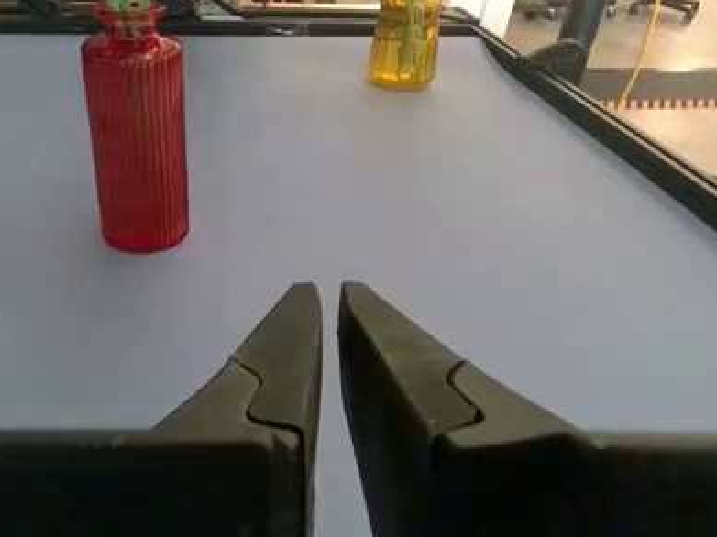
the red vase at 132,59 grasp width (inches) = 2
true distance the yellow vase at 402,61 to the red vase at 132,59 (inches) = 15
lens-to-red vase at 132,59 distance (inches) = 11
depth reading for the yellow vase at 402,61 (inches) = 24
